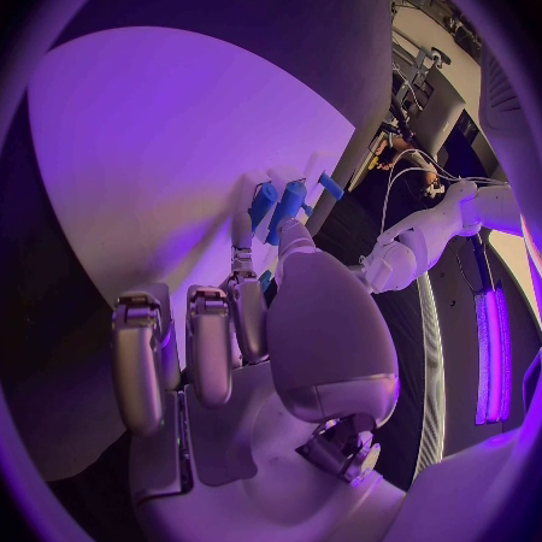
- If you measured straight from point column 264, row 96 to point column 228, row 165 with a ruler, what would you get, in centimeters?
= 4.2
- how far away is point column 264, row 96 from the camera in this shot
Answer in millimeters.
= 78
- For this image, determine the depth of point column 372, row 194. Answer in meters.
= 2.140
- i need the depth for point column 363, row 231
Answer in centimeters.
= 202.7
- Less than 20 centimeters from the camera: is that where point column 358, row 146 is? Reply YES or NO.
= NO
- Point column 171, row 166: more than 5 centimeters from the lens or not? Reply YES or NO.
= YES
